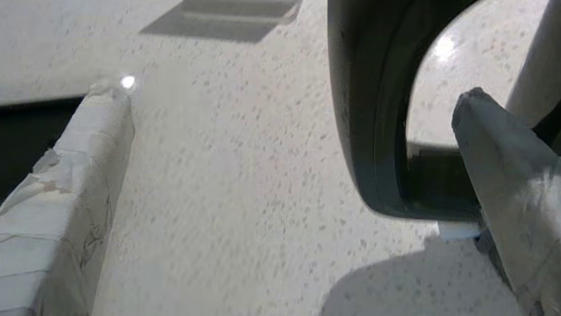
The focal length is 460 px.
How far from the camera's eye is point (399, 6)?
0.077 m

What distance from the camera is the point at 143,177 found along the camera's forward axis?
1.013 feet

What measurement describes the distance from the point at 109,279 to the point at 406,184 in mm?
210

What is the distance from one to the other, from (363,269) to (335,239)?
2.3 cm

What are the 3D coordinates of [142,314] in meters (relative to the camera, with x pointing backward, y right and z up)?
(-0.269, -0.082, -0.092)

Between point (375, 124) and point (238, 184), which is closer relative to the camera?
point (375, 124)

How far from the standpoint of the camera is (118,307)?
27.4cm

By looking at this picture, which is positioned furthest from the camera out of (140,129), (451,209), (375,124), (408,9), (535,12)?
(140,129)

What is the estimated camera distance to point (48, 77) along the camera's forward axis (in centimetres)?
37.6

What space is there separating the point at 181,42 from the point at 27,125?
0.452 feet

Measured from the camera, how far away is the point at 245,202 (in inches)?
11.15

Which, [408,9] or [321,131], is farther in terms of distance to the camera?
[321,131]

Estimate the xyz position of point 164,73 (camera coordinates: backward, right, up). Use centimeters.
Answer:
(-34.6, -9.0, 6.5)

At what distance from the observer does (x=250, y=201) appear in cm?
28.3

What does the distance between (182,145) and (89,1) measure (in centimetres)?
19.9

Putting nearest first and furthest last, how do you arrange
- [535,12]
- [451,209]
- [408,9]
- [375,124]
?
[408,9], [375,124], [451,209], [535,12]

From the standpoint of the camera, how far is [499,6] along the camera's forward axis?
298 mm

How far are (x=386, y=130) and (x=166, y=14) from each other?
1.024 ft

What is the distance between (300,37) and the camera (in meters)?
0.329

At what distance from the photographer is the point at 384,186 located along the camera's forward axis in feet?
0.467

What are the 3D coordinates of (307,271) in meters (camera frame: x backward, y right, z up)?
(-0.256, 0.015, -0.063)

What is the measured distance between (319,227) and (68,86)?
0.795 ft

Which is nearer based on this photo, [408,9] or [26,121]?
[408,9]
